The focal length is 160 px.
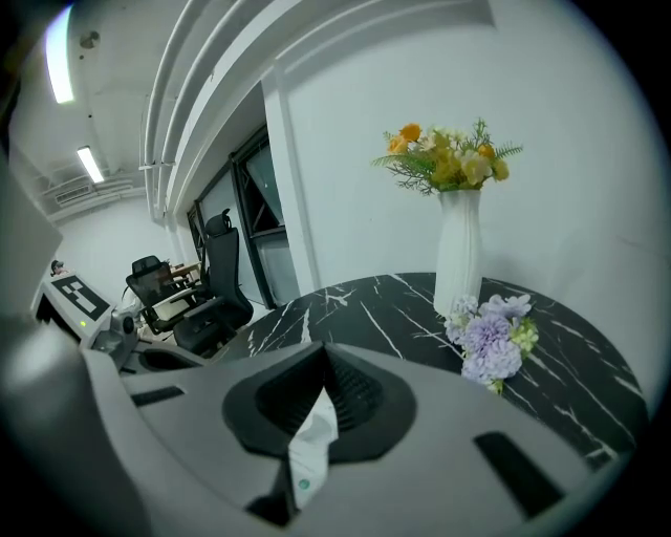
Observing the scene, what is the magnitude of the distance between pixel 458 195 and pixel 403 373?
11.14 inches

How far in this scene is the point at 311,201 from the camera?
2.196 ft

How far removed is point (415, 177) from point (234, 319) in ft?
3.753

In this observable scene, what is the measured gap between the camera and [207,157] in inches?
43.63

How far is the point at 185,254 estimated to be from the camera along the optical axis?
9.066ft

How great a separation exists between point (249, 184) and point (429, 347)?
5.872 feet

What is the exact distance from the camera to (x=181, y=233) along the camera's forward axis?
267.1 centimetres

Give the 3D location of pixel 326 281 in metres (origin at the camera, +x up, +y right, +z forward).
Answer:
(-0.067, -0.007, 0.778)

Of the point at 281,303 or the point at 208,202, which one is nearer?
the point at 281,303

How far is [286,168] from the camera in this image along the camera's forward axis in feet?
2.056

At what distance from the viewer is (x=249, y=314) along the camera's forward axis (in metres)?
1.026

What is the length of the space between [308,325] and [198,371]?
1.008ft

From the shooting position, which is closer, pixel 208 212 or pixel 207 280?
pixel 207 280

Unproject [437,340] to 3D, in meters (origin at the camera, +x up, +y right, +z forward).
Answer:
(-0.123, 0.187, 0.224)

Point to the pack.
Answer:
(305, 451)

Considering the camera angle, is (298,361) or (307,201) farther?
(307,201)

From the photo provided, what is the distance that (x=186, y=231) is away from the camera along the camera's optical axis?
2.744 m

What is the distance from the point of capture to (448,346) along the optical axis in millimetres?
205
